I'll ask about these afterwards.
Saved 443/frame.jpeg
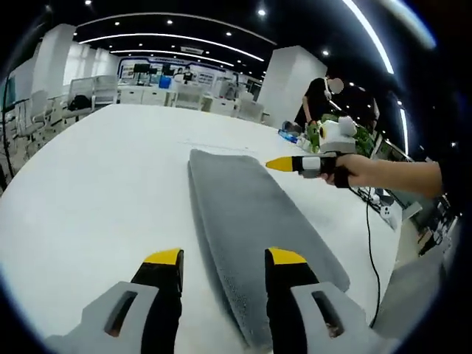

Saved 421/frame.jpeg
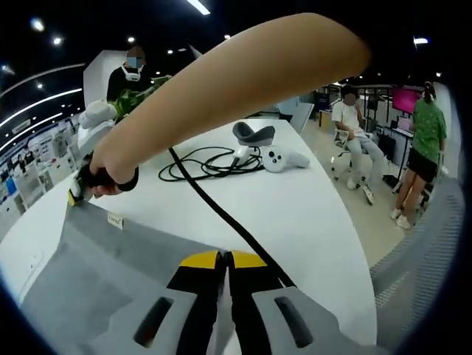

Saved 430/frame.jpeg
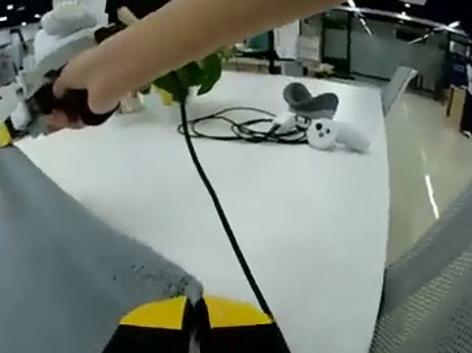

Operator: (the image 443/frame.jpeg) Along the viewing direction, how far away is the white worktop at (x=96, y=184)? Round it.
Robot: Approximately 0.19 m
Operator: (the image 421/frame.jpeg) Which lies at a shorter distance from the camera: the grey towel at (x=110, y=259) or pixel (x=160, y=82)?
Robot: The grey towel at (x=110, y=259)
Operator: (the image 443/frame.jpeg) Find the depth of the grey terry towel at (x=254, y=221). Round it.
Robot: Approximately 0.22 m
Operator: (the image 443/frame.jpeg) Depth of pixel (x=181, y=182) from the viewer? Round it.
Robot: Approximately 0.27 m
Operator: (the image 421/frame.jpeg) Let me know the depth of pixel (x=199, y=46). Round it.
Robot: Approximately 2.86 m
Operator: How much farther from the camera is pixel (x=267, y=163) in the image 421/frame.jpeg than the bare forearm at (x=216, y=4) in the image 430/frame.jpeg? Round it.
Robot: 0.23 m
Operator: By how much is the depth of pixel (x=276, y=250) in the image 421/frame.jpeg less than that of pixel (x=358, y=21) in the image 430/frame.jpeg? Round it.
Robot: 4.79 m
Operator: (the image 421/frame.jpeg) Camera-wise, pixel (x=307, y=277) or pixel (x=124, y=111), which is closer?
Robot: Pixel (x=307, y=277)
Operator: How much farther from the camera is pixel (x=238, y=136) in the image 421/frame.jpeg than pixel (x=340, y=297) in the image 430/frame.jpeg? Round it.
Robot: 0.35 m
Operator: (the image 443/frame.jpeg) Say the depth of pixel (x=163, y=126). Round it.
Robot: Approximately 0.51 m
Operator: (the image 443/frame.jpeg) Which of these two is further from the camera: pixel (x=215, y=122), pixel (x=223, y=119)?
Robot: Pixel (x=223, y=119)
